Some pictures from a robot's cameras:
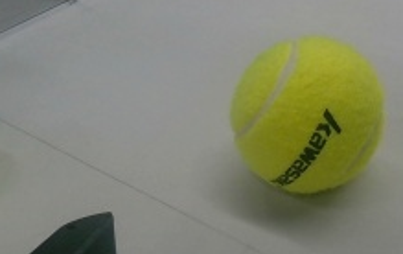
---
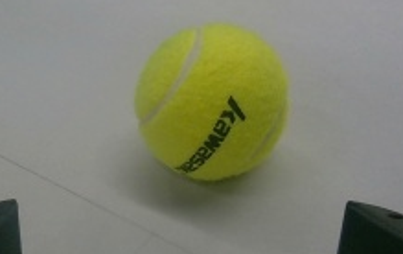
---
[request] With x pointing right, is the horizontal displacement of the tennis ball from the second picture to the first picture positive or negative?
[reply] Positive
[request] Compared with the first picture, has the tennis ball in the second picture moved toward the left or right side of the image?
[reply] Left
